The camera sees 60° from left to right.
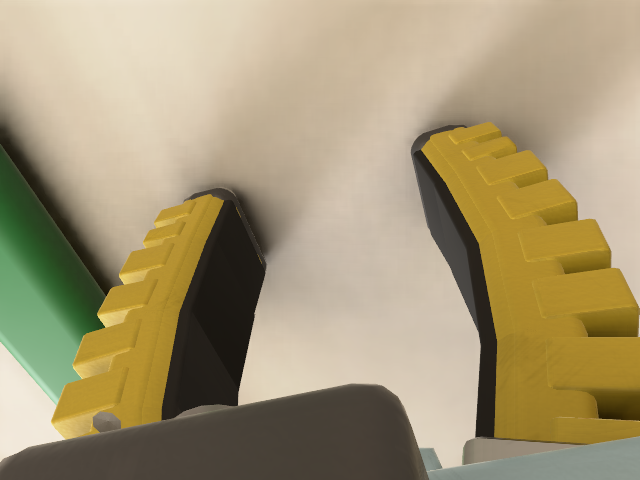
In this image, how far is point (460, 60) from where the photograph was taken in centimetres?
12.7

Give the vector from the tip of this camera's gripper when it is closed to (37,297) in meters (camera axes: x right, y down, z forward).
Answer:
(-0.079, 0.021, 0.003)

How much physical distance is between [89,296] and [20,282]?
0.018 meters

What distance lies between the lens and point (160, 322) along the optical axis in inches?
4.06

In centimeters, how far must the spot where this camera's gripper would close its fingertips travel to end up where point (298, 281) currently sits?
3.0

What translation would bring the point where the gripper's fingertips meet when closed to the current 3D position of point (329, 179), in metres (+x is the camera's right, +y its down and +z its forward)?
(-0.001, -0.010, 0.002)

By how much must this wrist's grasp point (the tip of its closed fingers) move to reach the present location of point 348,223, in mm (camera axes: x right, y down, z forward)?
(4, 2, 9)

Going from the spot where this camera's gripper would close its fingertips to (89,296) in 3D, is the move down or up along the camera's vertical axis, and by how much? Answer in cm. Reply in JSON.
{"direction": "down", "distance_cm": 2.2}

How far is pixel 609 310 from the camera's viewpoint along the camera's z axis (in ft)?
0.244

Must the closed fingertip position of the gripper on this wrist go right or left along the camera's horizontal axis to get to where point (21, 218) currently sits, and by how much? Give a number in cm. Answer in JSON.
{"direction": "left", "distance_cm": 7.8}

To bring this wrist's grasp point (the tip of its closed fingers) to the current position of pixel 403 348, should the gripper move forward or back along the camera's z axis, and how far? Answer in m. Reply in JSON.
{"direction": "forward", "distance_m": 0.035}

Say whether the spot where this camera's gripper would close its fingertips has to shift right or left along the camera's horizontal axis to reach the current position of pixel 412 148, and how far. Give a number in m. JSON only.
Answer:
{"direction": "right", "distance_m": 0.019}

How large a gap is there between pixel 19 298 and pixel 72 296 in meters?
0.013

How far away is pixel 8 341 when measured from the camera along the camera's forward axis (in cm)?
15.5

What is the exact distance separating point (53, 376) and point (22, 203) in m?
0.055

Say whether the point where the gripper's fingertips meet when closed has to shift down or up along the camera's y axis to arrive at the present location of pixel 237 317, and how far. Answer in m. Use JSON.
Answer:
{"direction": "down", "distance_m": 0.024}

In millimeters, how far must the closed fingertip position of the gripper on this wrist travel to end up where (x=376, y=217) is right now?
14

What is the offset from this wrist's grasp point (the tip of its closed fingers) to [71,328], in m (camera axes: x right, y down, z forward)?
(-0.073, 0.031, 0.010)

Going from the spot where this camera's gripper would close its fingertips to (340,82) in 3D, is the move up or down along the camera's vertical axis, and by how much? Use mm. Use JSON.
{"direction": "up", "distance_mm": 31}

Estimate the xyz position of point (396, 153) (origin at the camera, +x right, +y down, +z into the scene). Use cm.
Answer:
(2.0, -2.2, 14.0)
